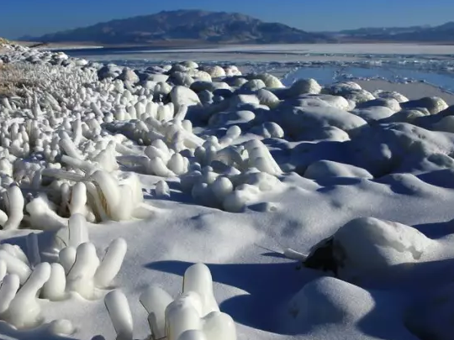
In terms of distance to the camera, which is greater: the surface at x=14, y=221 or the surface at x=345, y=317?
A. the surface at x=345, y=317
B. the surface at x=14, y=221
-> B
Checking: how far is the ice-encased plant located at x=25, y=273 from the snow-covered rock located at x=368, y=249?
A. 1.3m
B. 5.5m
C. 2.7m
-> A
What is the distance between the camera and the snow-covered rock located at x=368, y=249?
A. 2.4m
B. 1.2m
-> A
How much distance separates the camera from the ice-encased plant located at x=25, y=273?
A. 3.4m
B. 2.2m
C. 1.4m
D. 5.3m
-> B
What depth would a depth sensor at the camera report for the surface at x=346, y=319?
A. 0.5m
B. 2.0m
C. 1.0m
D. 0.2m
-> B
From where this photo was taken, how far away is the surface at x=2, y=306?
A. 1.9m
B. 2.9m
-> A
